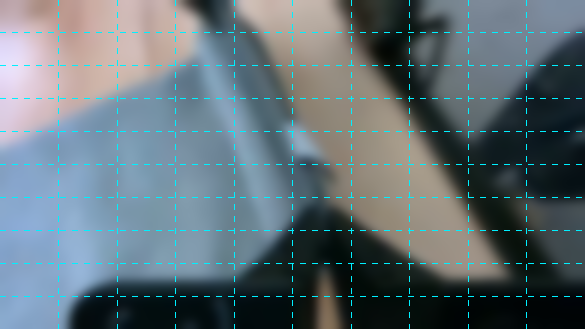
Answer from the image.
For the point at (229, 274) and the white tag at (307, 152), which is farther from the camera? The point at (229, 274)
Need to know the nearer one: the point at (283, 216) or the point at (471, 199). The point at (283, 216)
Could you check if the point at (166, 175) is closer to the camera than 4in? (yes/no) No
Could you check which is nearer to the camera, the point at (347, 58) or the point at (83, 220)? The point at (83, 220)
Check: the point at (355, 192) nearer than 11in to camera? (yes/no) Yes
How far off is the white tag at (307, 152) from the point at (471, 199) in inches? 3in
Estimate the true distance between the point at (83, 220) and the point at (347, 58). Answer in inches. 7in
